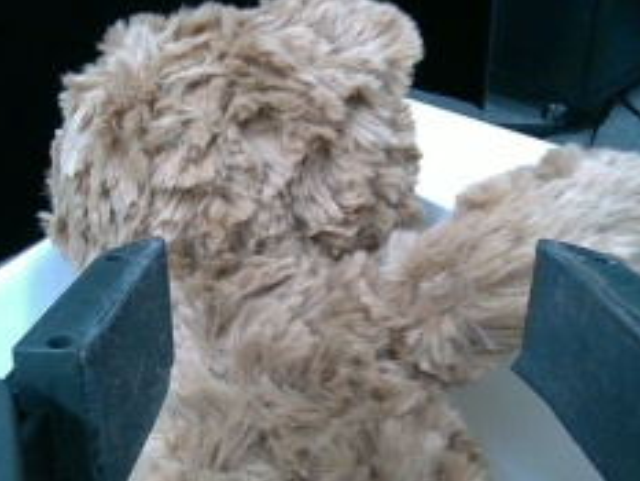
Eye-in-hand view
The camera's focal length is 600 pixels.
(1) Point <1, 28> — depth? Use inches.
Solution: 42.8 inches
(2) How far off is point <575, 361> from point <407, 454>? Use inches.
Solution: 2.5 inches
(3) Seen from the camera, which is farther off, point <407, 454> or point <591, 270>?
Solution: Point <407, 454>
(4) If I'm looking through this camera, how far away is point <407, 278>? Use inches.
Solution: 6.1 inches
